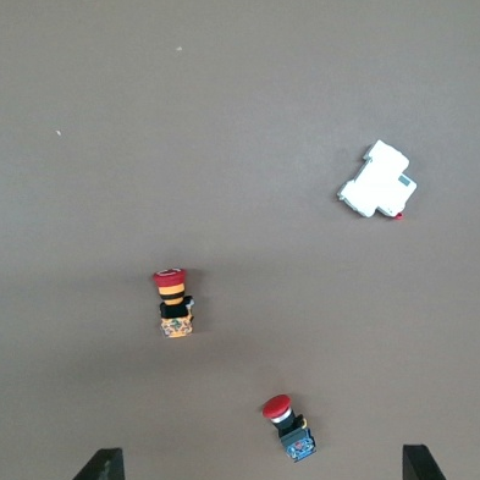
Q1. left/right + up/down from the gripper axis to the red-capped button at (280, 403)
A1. To line the gripper up with the red-capped button at (280, 403) in its own frame, it should move 0.3 centimetres to the left and 13.7 centimetres down.

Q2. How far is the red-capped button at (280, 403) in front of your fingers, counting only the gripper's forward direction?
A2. The gripper's remaining advance to be level with the red-capped button at (280, 403) is 40.6 centimetres.

